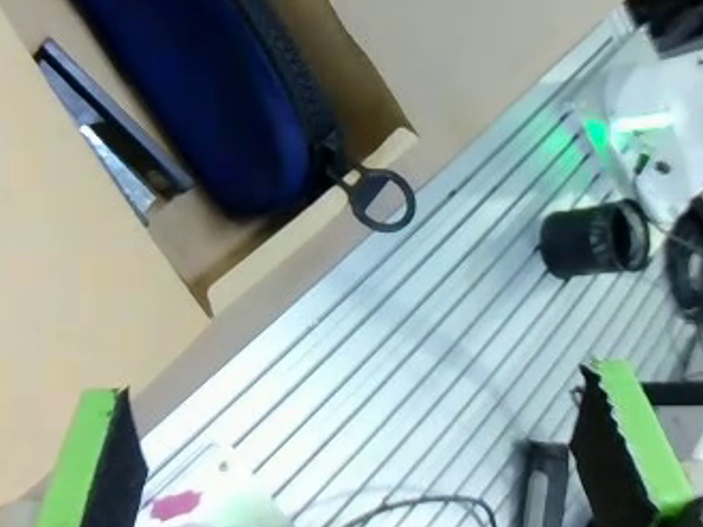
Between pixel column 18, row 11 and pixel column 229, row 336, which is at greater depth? pixel column 229, row 336
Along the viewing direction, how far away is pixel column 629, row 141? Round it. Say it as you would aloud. ninety-four centimetres
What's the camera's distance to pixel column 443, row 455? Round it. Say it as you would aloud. seventy-seven centimetres
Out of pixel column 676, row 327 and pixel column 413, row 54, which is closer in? pixel column 413, row 54
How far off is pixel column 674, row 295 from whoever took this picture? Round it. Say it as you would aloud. one hundred four centimetres
